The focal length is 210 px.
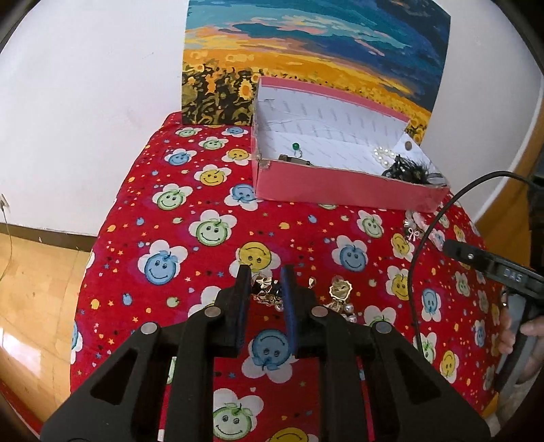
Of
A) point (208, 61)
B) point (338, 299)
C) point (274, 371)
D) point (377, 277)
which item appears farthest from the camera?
point (208, 61)

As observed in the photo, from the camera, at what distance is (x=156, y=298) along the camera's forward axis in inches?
5.16

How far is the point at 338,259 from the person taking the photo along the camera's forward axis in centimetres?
17.7

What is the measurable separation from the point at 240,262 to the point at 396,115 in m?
0.355

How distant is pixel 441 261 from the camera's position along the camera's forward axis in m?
0.190

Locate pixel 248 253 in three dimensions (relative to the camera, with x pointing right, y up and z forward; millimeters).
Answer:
(-14, -29, 170)

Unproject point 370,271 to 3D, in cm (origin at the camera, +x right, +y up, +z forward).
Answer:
(9.7, -5.0, 17.2)

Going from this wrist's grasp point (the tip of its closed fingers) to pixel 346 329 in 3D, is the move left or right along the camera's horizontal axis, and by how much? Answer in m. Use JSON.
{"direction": "right", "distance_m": 0.030}

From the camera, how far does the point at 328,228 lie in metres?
0.199

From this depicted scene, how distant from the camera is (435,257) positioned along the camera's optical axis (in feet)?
0.634

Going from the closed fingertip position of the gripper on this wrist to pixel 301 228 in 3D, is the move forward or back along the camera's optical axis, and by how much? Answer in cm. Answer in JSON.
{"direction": "forward", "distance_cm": 6.4}

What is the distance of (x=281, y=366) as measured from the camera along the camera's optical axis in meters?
0.114

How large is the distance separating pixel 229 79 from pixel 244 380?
0.365 m

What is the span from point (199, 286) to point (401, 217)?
0.801ft

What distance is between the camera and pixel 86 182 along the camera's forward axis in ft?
1.403

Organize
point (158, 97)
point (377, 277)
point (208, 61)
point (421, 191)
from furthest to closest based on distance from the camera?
point (158, 97) > point (208, 61) > point (421, 191) > point (377, 277)

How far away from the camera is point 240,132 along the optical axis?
31.1cm

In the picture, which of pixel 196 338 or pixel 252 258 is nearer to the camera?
pixel 196 338

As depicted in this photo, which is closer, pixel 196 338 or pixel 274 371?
pixel 196 338

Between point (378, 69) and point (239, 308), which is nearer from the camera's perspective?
point (239, 308)

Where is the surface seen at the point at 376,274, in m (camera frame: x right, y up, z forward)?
(0.103, -0.053, 0.170)

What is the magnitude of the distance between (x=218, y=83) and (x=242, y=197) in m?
0.208

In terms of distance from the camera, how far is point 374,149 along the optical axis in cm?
34.6

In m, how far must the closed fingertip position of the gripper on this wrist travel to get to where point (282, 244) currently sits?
0.053

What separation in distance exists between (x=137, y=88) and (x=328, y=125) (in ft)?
1.212

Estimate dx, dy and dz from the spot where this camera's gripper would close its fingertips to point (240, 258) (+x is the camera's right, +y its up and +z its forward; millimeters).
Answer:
(-20, 2, 34)

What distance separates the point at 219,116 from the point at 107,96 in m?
0.266
